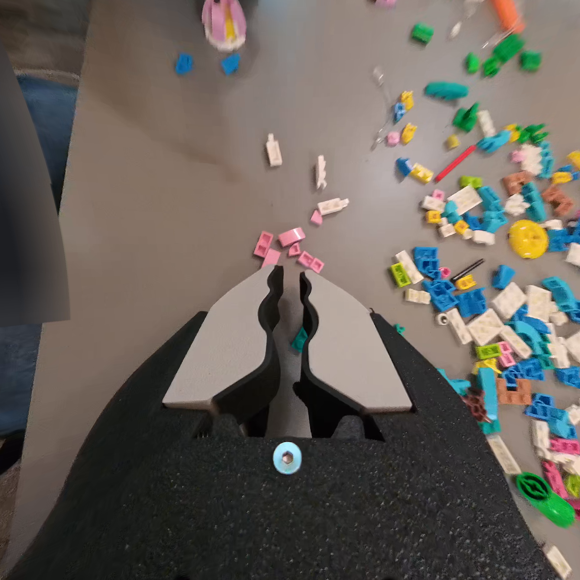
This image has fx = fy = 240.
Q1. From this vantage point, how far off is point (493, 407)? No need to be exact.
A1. Around 0.16 metres

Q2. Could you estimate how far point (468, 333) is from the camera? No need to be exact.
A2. Around 0.17 metres

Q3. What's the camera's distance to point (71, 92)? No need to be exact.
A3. Around 0.28 metres

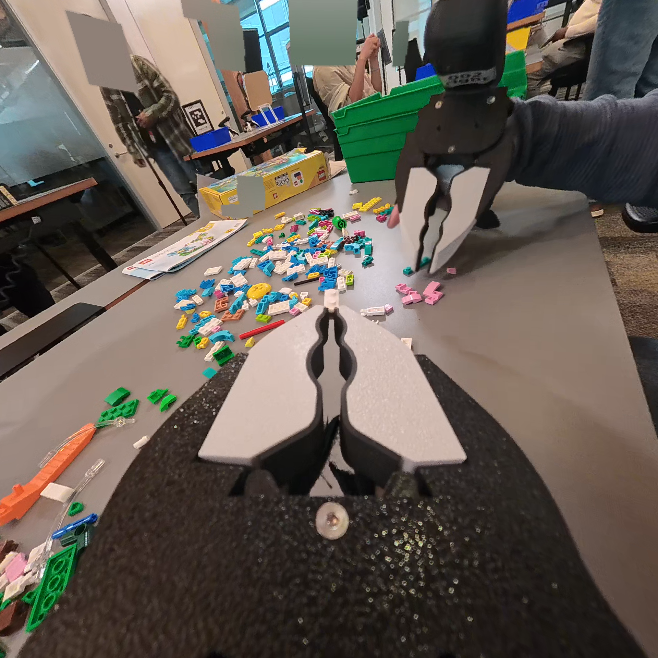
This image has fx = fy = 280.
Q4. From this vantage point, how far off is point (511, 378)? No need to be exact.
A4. Around 0.18 metres

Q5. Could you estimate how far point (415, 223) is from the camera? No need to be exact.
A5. Around 0.25 metres

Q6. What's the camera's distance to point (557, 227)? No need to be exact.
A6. Around 0.29 metres

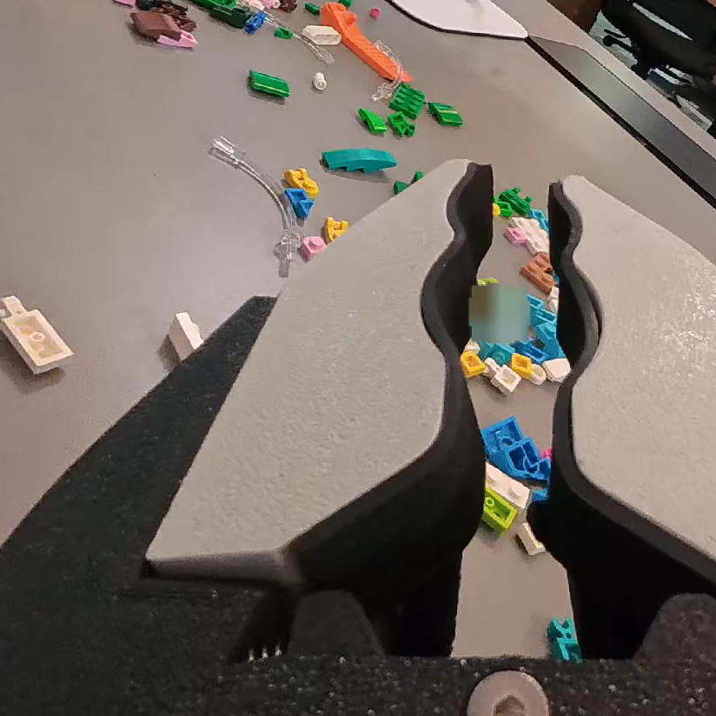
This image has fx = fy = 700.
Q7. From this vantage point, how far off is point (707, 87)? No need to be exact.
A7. Around 3.48 metres

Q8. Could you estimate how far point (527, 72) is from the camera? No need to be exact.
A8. Around 0.51 metres

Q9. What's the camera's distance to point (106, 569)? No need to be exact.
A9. Around 0.07 metres

